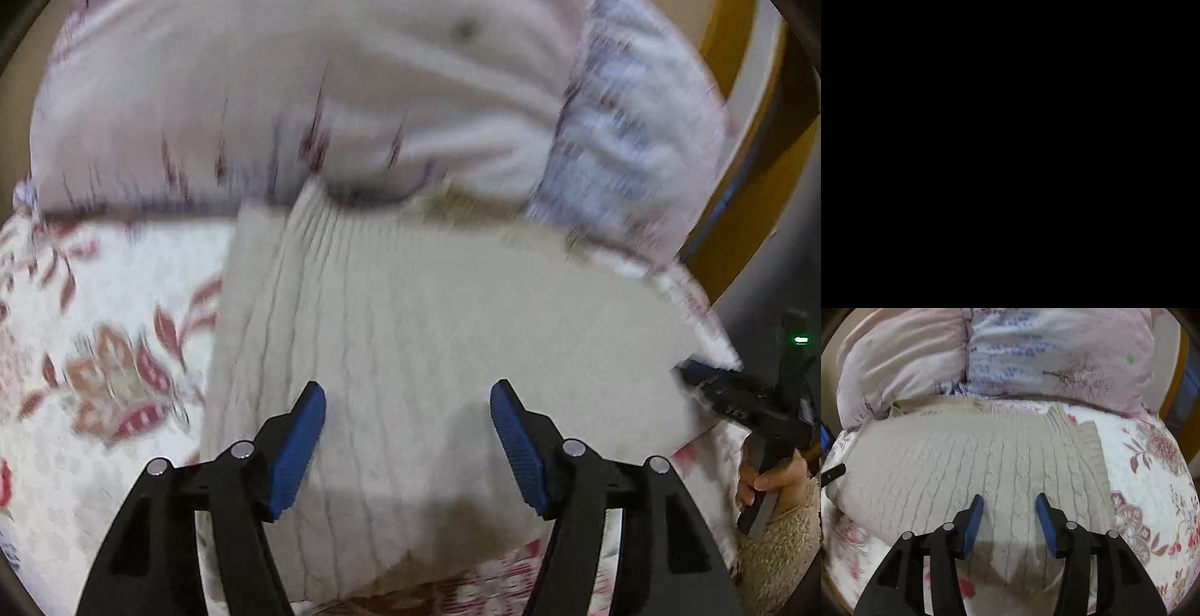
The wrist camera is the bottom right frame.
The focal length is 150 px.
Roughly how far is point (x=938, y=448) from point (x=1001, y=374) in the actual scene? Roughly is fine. 7 in.
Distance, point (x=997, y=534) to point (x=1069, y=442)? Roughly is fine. 5 in.
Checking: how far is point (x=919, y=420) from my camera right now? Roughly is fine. 8 in.
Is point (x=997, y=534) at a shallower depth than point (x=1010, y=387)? Yes.
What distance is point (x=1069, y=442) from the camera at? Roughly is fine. 6 in.
